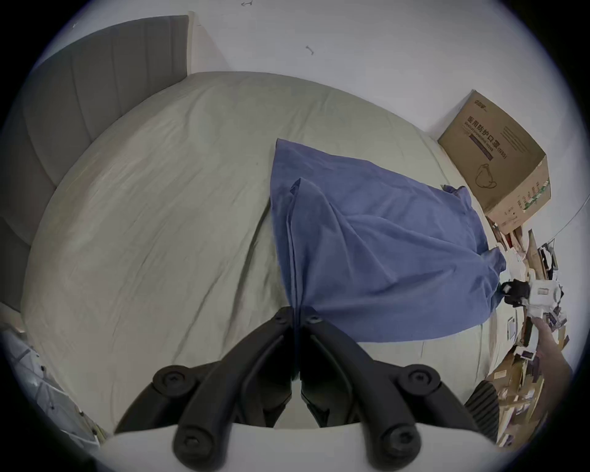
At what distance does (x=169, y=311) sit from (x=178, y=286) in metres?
0.026

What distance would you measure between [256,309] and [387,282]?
0.477ft

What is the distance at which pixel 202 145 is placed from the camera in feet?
0.774

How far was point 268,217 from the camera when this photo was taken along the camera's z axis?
197 mm

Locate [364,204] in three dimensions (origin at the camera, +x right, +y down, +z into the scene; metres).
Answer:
(0.101, -0.047, 0.240)

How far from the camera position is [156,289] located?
13.1 cm

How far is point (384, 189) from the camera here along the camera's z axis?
27.3cm

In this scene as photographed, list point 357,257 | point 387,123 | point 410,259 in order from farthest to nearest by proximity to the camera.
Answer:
point 387,123 → point 410,259 → point 357,257

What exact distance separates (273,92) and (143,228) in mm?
530

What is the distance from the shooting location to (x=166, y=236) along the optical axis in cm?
15.8

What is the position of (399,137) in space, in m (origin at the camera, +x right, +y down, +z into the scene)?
(0.361, -0.342, 0.470)

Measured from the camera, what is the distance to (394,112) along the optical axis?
70.8 cm

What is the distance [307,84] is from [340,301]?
0.818 metres

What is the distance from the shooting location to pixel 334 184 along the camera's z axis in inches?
9.70

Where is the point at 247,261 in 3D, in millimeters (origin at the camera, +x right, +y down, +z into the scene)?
(-47, 25, 168)

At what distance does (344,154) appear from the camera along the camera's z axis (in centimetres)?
30.3

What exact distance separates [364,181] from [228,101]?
15.34 inches

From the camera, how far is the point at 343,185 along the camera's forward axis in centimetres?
25.0

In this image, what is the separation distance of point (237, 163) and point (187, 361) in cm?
24.8

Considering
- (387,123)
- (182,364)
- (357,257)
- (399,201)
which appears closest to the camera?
(182,364)

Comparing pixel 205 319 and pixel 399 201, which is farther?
pixel 399 201

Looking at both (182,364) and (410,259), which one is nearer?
(182,364)
